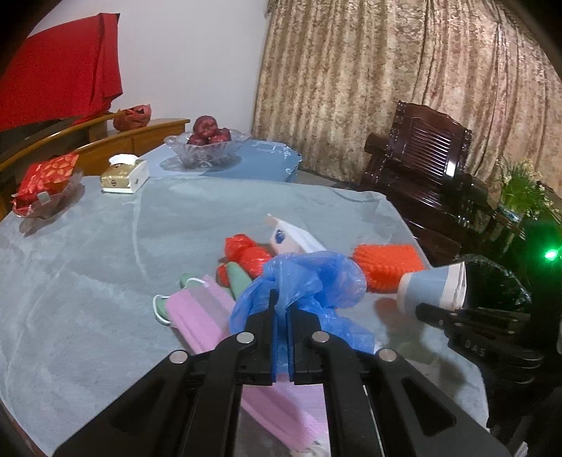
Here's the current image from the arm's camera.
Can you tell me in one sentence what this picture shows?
It shows a robot's dark grippers in front of a large covered table with a jumble of colorful fabric items on it, in a room with patterned curtains.

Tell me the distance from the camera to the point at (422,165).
1.380 m

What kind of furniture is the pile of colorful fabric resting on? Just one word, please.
Table

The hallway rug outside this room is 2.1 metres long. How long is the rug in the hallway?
2.1 metres

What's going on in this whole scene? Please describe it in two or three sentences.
A large table with a grey-blue covering fills the middle of a room, and a heap of blue, pink, red and orange items lies on it near black robotic equipment. Behind it are a bowl of dark red round fruit, a dark wooden chair and long beige patterned curtains. On the left, a bright red cloth hangs above some wooden furniture.

